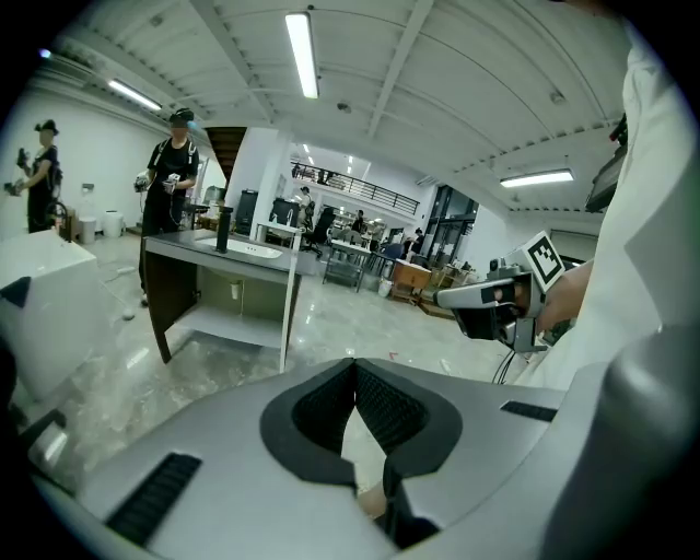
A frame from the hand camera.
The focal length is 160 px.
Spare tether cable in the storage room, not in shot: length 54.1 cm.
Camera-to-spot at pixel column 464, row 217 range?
15.7 feet
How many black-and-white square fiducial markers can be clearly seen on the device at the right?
There is one clearly visible marker.
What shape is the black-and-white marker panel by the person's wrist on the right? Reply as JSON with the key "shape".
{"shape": "square"}
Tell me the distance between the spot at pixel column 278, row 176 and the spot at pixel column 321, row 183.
11.4 feet
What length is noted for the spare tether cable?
The spare tether cable is noted as 54.1 cm long.
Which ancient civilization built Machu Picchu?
Machu Picchu was built by the Inca in the 15th century.
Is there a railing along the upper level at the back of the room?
Yes, there is.
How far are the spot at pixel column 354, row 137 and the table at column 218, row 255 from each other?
10.8 feet
